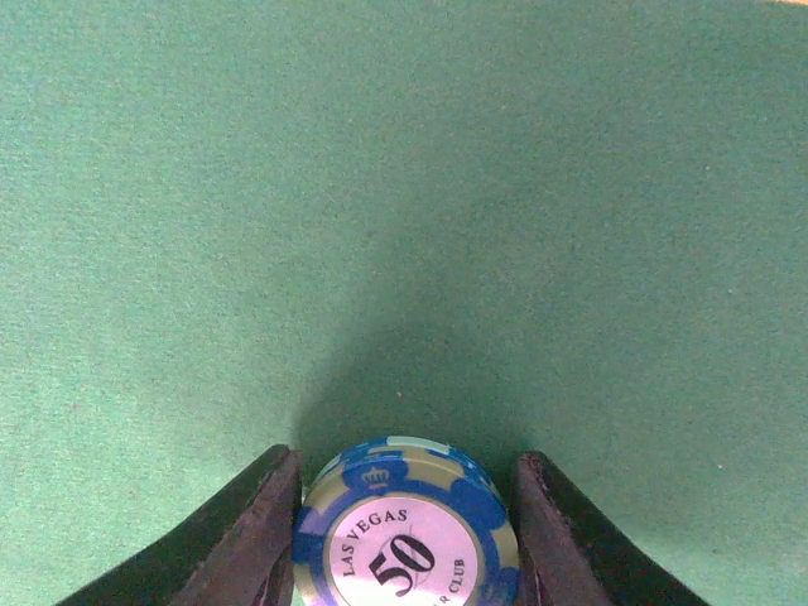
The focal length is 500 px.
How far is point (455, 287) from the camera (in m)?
0.087
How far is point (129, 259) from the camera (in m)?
0.092
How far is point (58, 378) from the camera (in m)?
0.099
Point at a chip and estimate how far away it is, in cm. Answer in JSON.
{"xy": [402, 523], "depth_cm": 8.3}
